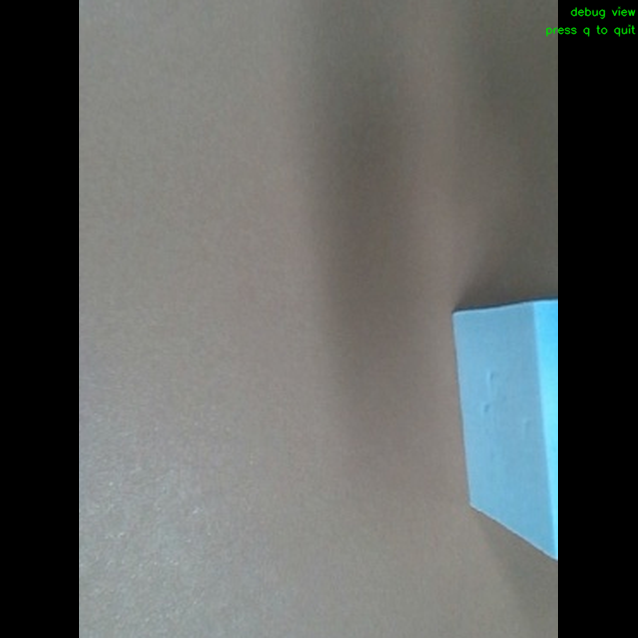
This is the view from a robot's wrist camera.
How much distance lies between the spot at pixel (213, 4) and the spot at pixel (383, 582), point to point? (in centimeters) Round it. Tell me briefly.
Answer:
Roughly 18 cm.
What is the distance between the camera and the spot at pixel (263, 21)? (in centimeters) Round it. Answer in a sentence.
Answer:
Its depth is about 21 cm.
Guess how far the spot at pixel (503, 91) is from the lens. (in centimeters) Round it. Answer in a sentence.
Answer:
I'd estimate 21 cm.
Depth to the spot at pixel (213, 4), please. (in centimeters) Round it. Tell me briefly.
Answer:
20 cm.
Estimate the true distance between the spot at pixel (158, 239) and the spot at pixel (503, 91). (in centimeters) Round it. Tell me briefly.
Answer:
roughly 12 cm
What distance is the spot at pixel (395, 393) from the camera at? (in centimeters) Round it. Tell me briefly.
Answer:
Estimated at 20 cm.
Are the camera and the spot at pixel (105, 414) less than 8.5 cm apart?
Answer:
No.
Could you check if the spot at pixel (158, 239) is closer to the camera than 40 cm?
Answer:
Yes.
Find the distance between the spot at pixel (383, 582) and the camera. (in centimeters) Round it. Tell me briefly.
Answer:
Depth: 20 cm.
